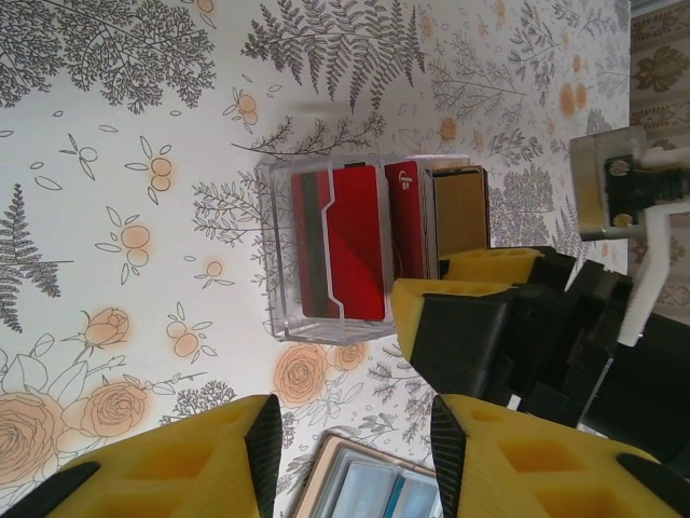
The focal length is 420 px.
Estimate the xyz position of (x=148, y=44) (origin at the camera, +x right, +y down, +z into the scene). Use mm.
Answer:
(-97, -104, 202)

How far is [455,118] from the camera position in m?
0.358

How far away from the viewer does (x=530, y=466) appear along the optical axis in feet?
0.229

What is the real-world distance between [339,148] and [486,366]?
17.2 centimetres

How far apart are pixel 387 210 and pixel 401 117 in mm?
124

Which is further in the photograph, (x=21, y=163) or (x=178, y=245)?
(x=178, y=245)

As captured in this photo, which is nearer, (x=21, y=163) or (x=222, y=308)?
(x=21, y=163)

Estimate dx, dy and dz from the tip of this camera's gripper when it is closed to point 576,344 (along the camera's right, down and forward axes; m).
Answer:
(0.081, -0.003, 0.058)

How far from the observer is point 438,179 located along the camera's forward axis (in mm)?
228

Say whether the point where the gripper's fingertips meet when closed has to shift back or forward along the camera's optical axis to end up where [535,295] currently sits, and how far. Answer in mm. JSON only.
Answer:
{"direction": "forward", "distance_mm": 69}

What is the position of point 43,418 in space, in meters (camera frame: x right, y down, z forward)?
(-0.134, 0.069, 0.182)

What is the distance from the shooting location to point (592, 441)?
0.066m

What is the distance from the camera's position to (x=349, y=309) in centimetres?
24.1

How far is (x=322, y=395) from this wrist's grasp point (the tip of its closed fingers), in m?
0.195

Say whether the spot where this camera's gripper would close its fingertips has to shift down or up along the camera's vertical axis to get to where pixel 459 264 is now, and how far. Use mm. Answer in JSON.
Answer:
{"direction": "up", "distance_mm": 31}

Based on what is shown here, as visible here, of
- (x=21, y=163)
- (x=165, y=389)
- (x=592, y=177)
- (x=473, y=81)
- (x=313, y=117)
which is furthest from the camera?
(x=473, y=81)

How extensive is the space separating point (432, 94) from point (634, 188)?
0.741 feet

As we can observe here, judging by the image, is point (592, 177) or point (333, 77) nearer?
point (592, 177)

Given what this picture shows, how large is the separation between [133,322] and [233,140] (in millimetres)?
109

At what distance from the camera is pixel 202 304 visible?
0.739ft

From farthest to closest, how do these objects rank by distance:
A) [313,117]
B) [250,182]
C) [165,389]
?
[313,117] > [250,182] > [165,389]

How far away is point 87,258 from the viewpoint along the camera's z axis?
190mm

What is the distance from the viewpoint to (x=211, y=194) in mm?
226

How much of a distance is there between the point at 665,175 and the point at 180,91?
21.3cm

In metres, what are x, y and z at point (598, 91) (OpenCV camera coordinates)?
(0.331, -0.223, 0.551)

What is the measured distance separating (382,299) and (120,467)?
17.4 cm

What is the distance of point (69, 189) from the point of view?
0.185 meters
